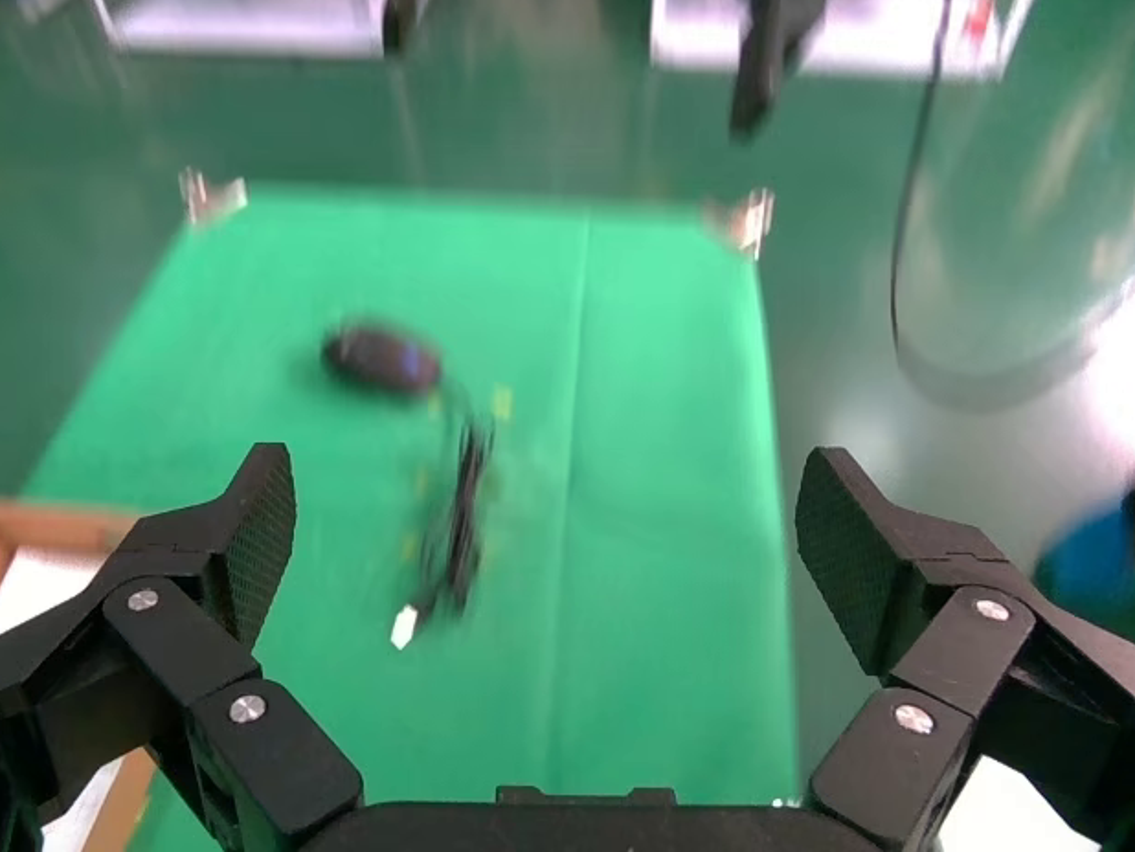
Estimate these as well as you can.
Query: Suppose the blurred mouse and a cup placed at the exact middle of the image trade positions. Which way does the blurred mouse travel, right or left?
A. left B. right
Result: B. right
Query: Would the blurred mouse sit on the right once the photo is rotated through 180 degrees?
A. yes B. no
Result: A. yes
